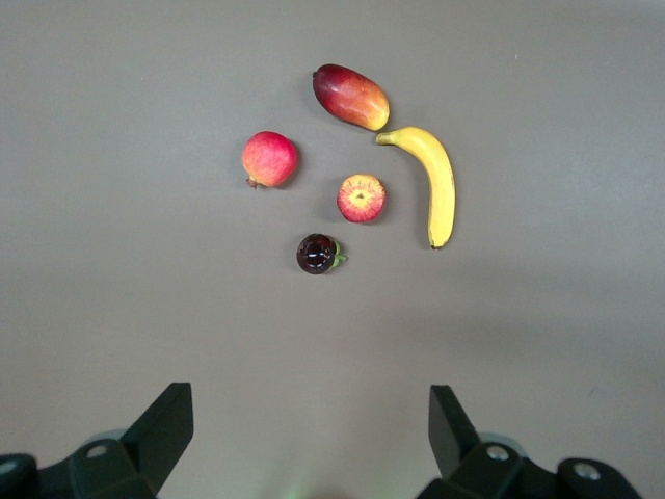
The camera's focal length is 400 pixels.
Looking at this photo, what's the depth of the apple at (361, 199), in centimetres? Reply in plain English.
About 56.4 cm from the camera.
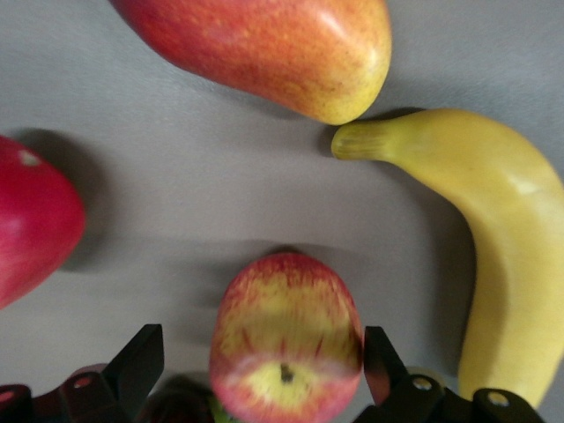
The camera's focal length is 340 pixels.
Looking at this photo, what's the depth of point (272, 374), in centimetres? Reply in plain English.
About 13.5 cm from the camera.
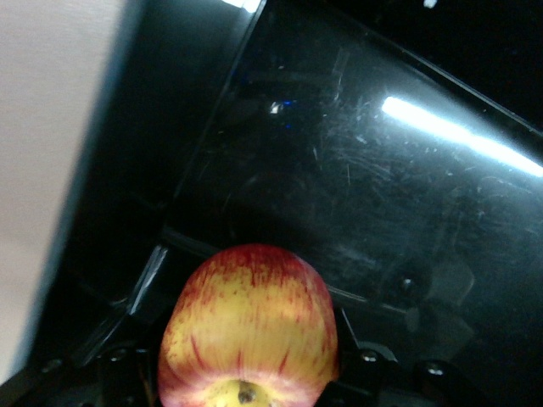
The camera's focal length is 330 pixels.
Looking at this photo, what's the depth of point (275, 111), in centimetres? Reply in plain English.
About 17.0 cm from the camera.
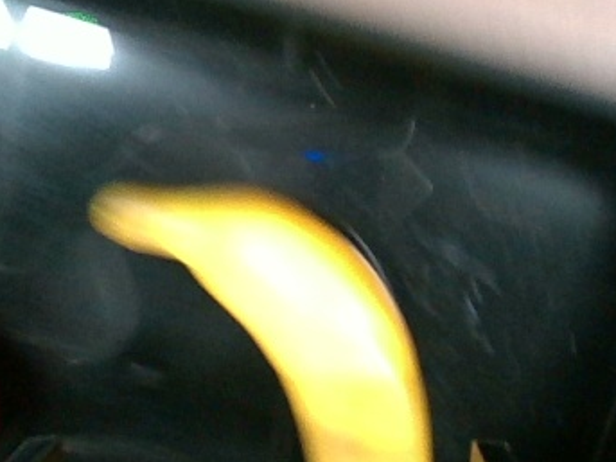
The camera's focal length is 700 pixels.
Looking at this photo, what's the depth of the banana at (342, 390), in centimetres? Reply in plain English.
About 19.9 cm from the camera.
